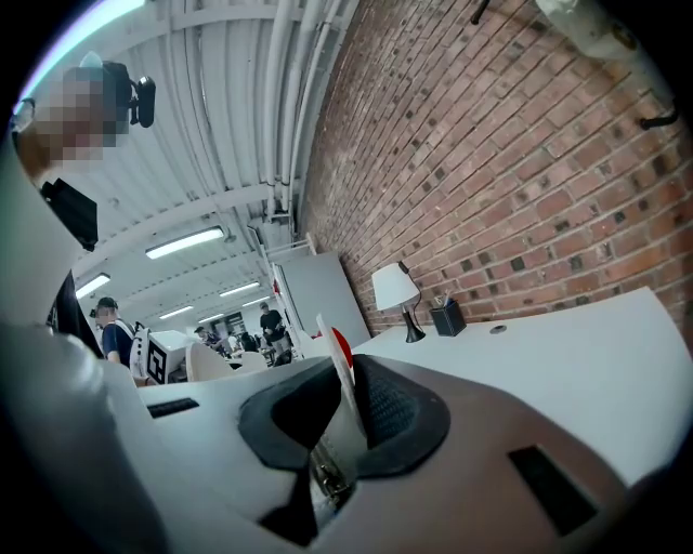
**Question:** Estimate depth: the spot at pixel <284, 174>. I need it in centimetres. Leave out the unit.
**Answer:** 152

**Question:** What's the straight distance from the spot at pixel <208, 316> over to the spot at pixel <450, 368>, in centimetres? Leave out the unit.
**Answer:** 498

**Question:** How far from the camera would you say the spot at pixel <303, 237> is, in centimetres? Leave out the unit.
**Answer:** 260

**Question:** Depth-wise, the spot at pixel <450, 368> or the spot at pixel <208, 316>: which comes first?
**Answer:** spot at pixel <450, 368>

